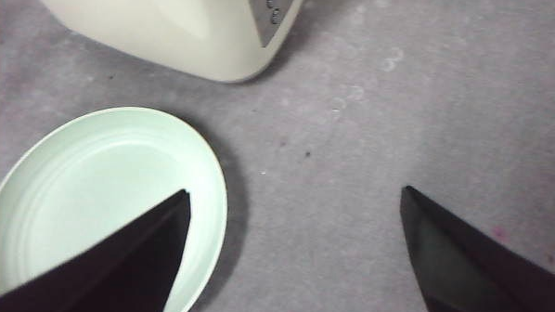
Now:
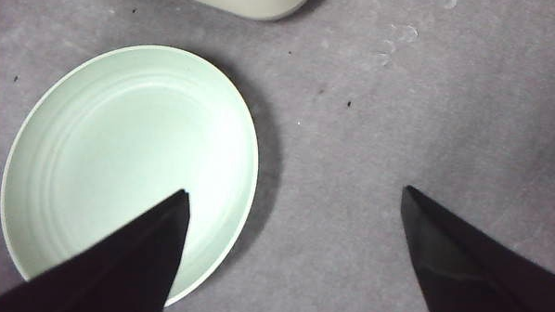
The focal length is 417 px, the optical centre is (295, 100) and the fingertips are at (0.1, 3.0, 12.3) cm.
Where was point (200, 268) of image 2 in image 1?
out of view
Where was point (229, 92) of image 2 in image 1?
[200, 146]
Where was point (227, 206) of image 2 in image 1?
[198, 252]
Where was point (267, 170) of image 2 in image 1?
[235, 217]
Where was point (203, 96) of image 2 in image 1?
[175, 151]
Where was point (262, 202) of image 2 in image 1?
[230, 248]
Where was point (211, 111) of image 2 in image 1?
[182, 165]
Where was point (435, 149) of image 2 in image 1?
[384, 191]
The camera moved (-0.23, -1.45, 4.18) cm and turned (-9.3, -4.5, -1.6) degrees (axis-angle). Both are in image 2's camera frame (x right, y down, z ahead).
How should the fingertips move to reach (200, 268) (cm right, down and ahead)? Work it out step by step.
Match in image 1: out of view, so can't triangulate
Depth ≈ 28.1 cm
Right of the camera ≈ -6.3 cm
Down from the camera ≈ 11.2 cm
From the fingertips = (right, down, depth) - fingertips = (-6.3, 11.2, 28.1) - (0.1, 3.0, 12.3) = (-6.4, 8.2, 15.8) cm
Between the fingers? no
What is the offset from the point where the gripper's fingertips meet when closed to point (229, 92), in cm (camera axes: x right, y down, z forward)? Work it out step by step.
Match in image 1: (200, 146)
Lens distortion: small
Without the rotation = (200, 146) rotated by (9.3, 4.5, 1.6) degrees = (234, 76)
Disparity in y = 76 - 92 = -16 px
Pixels from centre = 76 - 100 = -24 px
Depth = (focal length · move down - pixels from centre · move ahead) / disparity = (417 · (-1.45) - (-24) · 4.18) / (-16) = (-604.65 - (-100.32)) / (-16) = -504.33 / (-16) = 31.5 cm
Right of the camera = (x - centre x) · depth / focal length = (229 - 295) · 31.5 / 417 = -5.0 cm
Down from the camera = (y - centre y) · depth / focal length = (92 - 100) · 31.5 / 417 = -0.6 cm
From the fingertips = (right, down, depth) - fingertips = (-5.0, -0.6, 31.5) - (0.1, 3.0, 12.3) = (-5.1, -3.6, 19.2) cm
Between the fingers? no
